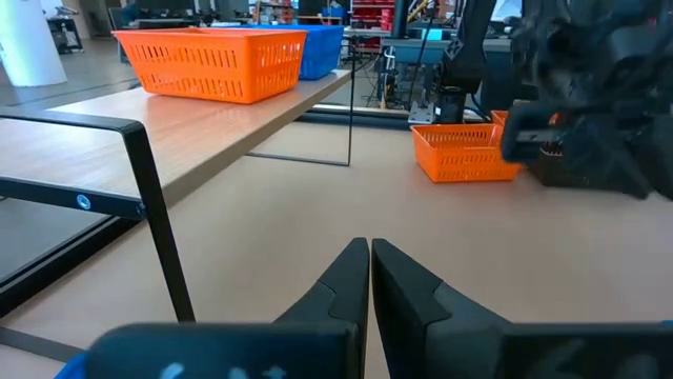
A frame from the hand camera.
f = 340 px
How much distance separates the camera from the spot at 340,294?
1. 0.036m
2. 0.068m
2

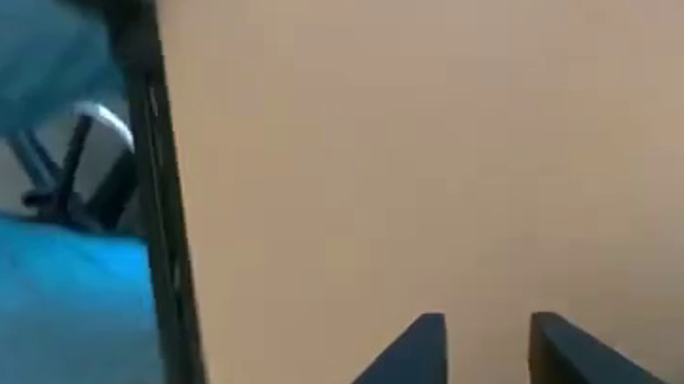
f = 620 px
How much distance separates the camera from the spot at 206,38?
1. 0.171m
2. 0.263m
2

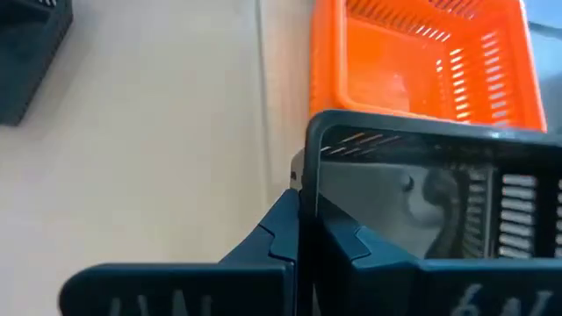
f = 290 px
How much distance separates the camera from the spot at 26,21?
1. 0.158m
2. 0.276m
2

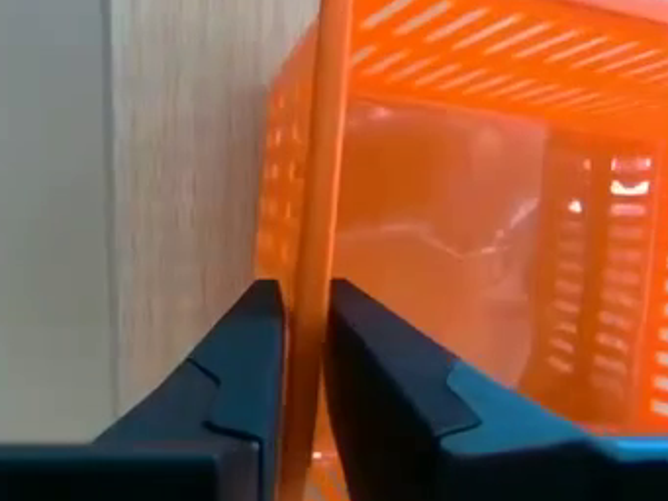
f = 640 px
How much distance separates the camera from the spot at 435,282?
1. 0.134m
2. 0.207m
2

